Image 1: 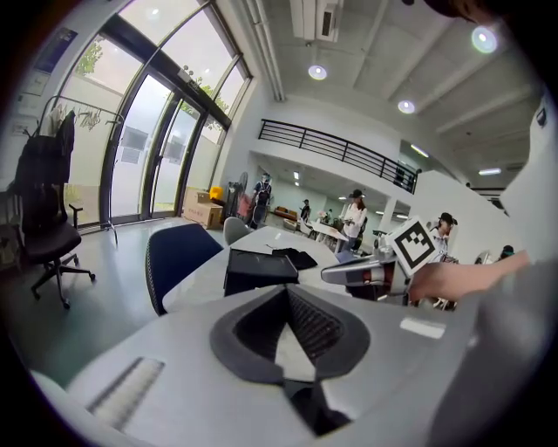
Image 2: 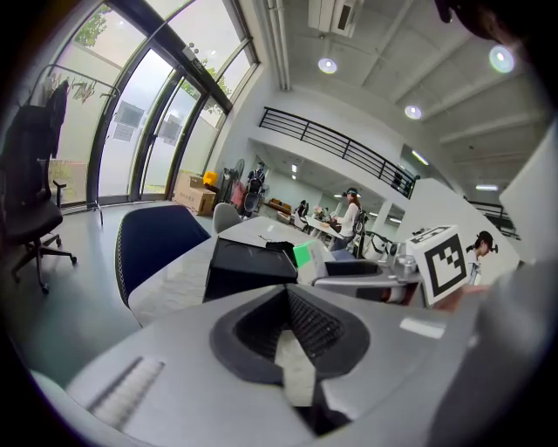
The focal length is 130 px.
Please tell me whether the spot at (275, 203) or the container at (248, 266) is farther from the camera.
the spot at (275, 203)
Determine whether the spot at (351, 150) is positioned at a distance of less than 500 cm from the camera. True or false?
true
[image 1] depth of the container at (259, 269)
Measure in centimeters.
42 cm
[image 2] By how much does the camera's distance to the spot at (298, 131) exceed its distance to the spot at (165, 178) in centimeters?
159 cm
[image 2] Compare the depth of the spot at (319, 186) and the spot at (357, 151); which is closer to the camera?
the spot at (357, 151)
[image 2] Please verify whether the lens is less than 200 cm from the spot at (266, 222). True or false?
true
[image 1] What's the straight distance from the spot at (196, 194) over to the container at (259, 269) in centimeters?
276 cm
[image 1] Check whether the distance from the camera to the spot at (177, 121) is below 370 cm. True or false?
true
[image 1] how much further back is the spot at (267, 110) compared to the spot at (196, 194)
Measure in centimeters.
143 cm
